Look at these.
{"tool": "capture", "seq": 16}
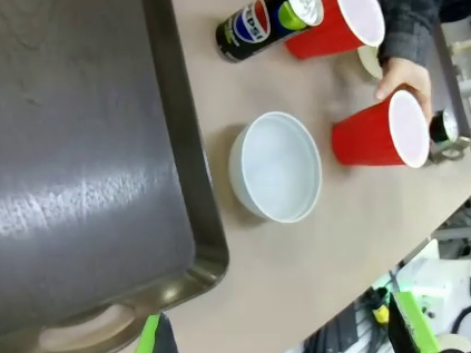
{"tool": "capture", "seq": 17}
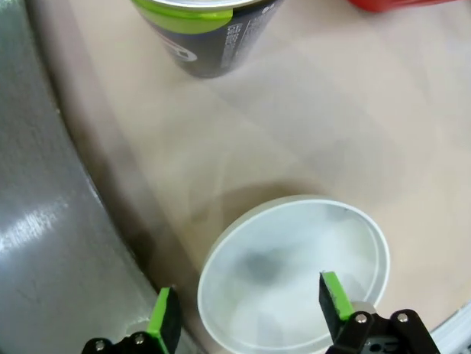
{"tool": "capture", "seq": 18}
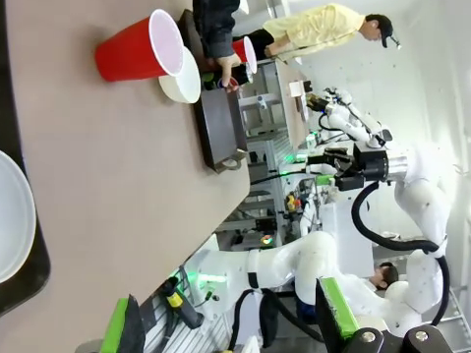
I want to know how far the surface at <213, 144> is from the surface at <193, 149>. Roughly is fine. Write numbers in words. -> fifty-seven millimetres
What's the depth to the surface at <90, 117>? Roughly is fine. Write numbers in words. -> four hundred eighty-three millimetres
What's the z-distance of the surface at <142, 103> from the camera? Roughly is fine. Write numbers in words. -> six hundred twenty-nine millimetres
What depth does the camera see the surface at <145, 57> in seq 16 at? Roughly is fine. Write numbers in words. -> three hundred eighty-one millimetres
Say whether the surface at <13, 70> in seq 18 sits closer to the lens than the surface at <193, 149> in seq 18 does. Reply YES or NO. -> YES
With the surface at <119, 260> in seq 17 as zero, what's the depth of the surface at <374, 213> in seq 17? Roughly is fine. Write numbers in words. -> thirty-six millimetres
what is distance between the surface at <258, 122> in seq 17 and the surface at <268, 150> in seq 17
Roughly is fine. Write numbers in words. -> nineteen millimetres
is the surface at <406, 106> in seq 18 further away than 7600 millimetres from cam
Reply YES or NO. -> NO
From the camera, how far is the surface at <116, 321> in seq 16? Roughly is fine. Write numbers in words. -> three hundred thirty-seven millimetres
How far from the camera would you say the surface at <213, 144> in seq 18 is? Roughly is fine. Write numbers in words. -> eight hundred forty-seven millimetres
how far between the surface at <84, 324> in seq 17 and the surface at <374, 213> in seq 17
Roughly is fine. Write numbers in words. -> two hundred forty-six millimetres
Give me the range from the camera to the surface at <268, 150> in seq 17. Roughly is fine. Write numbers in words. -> one hundred seventy-three millimetres
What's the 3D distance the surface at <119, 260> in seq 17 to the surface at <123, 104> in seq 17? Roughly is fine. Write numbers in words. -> ninety-nine millimetres
